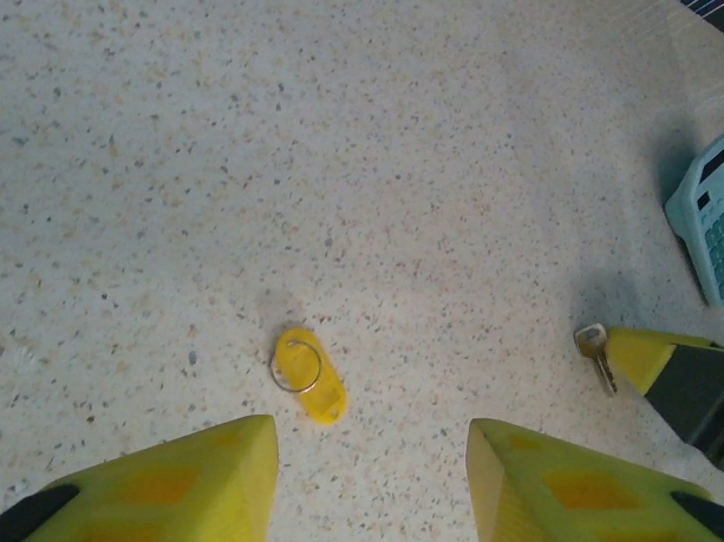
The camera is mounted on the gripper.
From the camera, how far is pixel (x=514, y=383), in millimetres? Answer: 279 millimetres
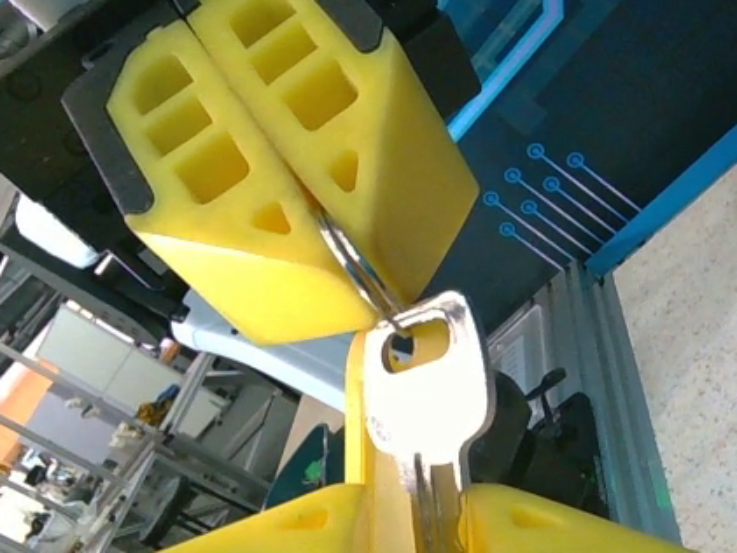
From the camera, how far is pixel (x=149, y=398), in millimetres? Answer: 4551 millimetres
